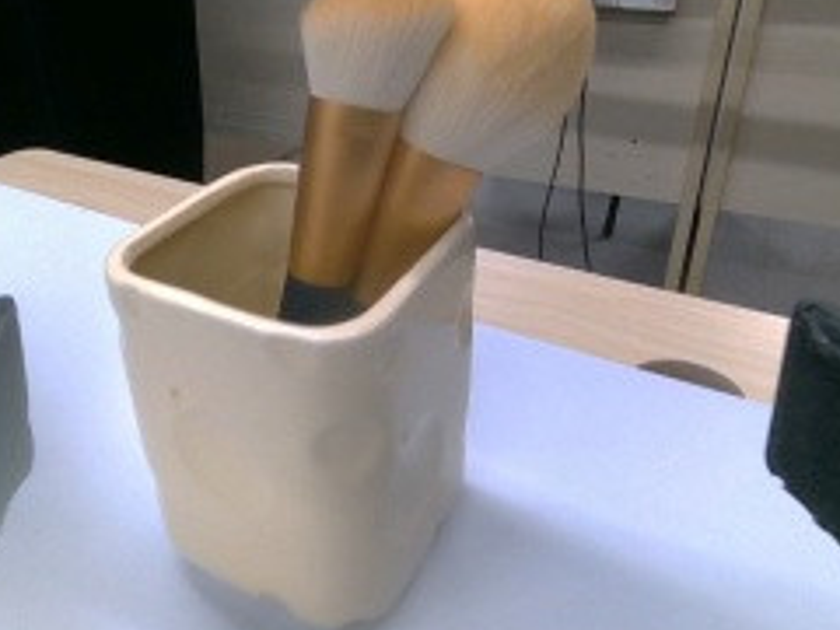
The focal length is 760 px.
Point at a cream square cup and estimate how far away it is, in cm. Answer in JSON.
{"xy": [299, 418], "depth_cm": 17.5}
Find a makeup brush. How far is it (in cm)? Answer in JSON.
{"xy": [376, 15], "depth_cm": 16.8}
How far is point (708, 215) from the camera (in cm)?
136.9
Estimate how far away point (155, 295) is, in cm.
18.2
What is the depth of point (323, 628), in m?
0.222
